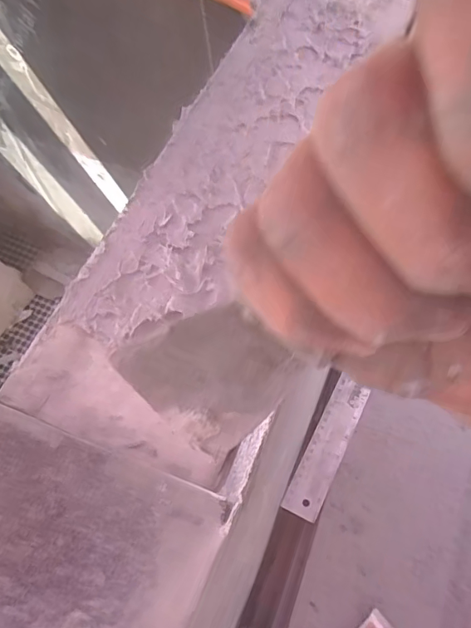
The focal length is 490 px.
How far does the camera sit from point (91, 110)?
3.508 feet

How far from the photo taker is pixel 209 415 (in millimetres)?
172

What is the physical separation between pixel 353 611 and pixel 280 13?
55.9 centimetres

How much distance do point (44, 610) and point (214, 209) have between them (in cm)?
23.5

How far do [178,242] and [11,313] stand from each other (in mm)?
1455

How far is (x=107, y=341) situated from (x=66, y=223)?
1.477 meters

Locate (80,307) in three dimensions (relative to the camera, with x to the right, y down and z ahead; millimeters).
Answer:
(-92, -3, 294)

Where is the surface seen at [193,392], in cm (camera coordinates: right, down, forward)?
(-1.4, 2.7, 16.6)

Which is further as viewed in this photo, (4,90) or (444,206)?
(4,90)

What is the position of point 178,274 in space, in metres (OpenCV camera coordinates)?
(-0.034, -0.024, 0.297)

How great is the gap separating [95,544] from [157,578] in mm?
31

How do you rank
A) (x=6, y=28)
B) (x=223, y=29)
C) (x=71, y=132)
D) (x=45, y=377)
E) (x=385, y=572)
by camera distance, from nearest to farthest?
1. (x=45, y=377)
2. (x=385, y=572)
3. (x=223, y=29)
4. (x=6, y=28)
5. (x=71, y=132)

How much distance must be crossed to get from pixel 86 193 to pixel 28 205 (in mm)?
346

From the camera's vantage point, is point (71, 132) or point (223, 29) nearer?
point (223, 29)

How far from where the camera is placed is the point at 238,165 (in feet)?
1.122

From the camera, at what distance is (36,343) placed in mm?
285

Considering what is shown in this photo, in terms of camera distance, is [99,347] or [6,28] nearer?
[99,347]

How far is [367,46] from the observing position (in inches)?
15.68

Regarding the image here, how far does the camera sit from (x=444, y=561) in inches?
19.06

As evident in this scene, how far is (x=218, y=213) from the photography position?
32.2cm

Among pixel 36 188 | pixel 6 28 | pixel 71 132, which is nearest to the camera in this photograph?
pixel 6 28

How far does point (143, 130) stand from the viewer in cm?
105.3

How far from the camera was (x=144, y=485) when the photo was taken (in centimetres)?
21.9
